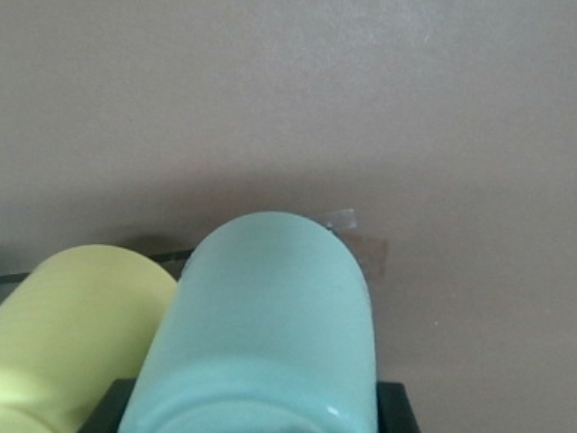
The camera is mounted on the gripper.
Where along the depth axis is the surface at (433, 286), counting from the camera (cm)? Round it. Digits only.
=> 31
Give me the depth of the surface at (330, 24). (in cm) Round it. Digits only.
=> 28
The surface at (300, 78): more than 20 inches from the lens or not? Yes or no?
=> No.
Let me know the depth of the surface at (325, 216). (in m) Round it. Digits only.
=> 0.30
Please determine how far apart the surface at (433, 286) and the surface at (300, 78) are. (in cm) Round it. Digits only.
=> 13
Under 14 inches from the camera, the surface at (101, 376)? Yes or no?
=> Yes.
